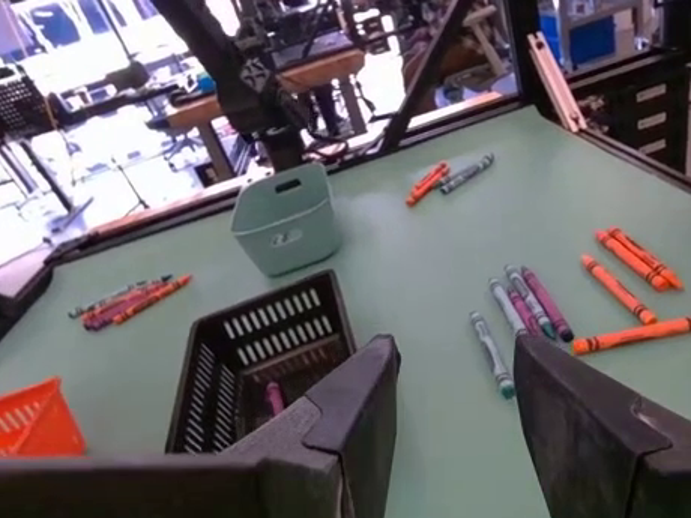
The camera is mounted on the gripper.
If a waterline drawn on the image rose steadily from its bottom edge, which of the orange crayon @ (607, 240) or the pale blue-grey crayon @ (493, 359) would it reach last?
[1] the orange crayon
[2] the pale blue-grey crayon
[1] the orange crayon
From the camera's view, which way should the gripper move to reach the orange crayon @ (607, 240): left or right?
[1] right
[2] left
[1] right
